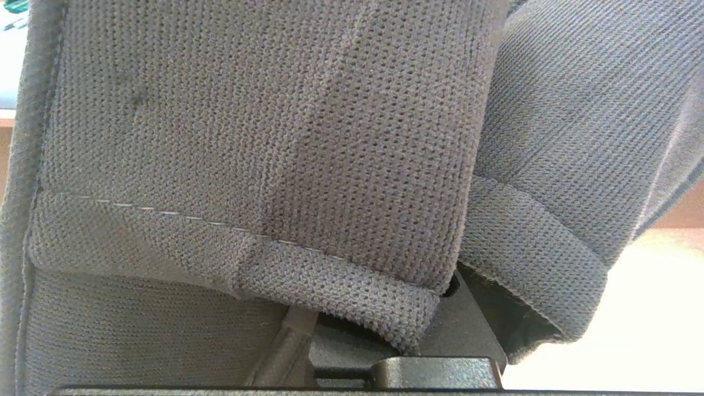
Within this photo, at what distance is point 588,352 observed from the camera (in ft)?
2.50

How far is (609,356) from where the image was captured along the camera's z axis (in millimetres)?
749

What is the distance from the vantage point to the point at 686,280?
0.90 m

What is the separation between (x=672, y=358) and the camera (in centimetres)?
75.3

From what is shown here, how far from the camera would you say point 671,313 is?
828 millimetres

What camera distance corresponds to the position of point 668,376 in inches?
28.83

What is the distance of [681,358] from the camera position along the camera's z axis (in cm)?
75.3

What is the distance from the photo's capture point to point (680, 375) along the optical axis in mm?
731
